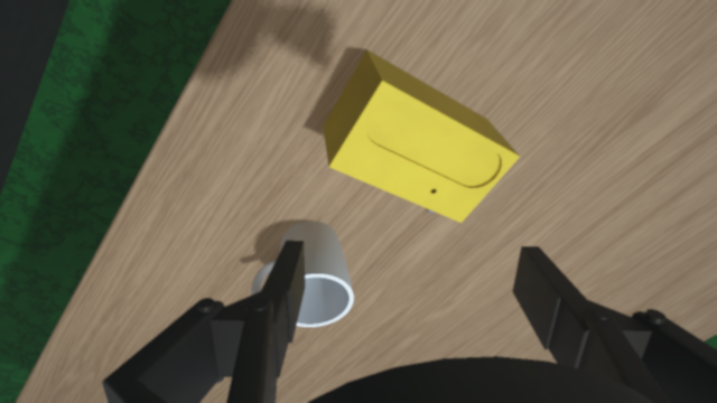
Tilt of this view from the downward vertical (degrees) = 38
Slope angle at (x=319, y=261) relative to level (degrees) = 87
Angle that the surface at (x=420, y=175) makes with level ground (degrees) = 0
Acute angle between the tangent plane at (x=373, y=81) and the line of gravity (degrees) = 0
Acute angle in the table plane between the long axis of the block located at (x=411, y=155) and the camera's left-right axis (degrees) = 31
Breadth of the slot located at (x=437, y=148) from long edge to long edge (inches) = 1.5
